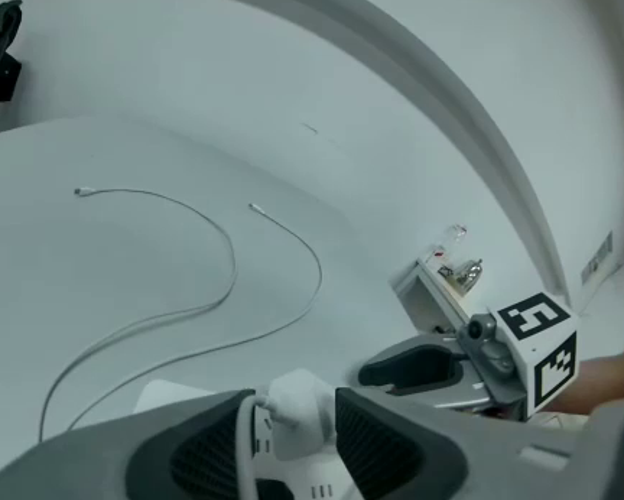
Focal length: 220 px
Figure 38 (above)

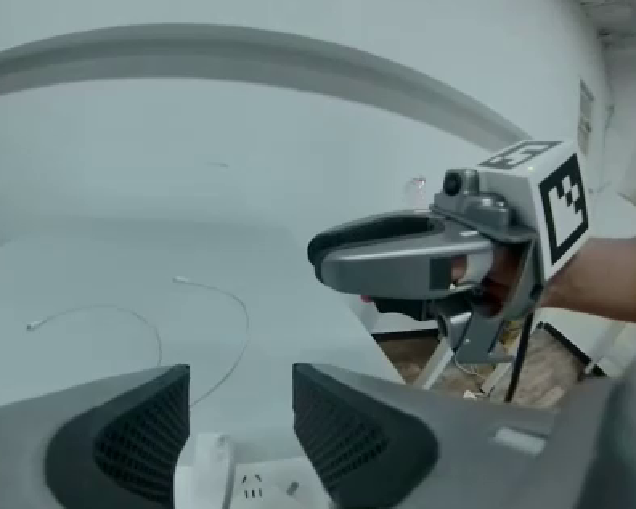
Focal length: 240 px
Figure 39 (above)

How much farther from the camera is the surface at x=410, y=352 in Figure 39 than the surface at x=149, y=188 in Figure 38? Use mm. 1531 mm
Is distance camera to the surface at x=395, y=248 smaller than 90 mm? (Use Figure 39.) No
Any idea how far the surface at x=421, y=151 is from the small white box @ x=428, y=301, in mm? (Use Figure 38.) 895 mm
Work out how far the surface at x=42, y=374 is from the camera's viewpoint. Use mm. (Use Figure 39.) 171 mm
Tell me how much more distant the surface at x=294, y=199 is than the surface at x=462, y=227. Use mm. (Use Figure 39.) 917 mm
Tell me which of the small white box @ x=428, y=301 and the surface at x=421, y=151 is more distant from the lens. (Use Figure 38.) The small white box @ x=428, y=301
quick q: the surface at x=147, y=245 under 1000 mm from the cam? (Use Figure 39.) Yes
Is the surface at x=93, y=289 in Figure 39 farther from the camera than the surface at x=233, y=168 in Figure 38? No
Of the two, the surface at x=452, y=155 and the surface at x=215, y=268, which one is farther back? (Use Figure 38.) The surface at x=452, y=155
